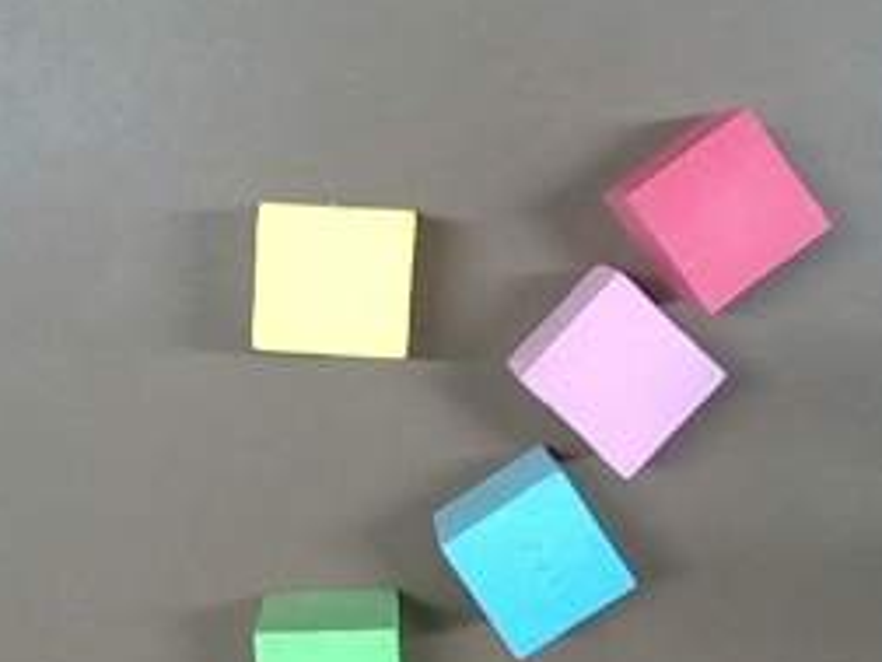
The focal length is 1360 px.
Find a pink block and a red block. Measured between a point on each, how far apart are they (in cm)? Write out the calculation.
Pink block: at (621, 373), depth ≈ 54.8 cm
Red block: at (719, 208), depth ≈ 54.0 cm
Gap across the image ≈ 7.6 cm
Depth gap = 54.8 − 54.0 = 0.8 cm
Total distance = √(gap across the image² + depth gap²) = √(7.6² + 0.8²) = 7.6 cm
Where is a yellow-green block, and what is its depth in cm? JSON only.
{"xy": [330, 646], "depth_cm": 56.3}
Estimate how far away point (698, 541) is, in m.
0.62
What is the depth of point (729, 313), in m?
0.61
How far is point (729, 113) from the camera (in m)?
0.55
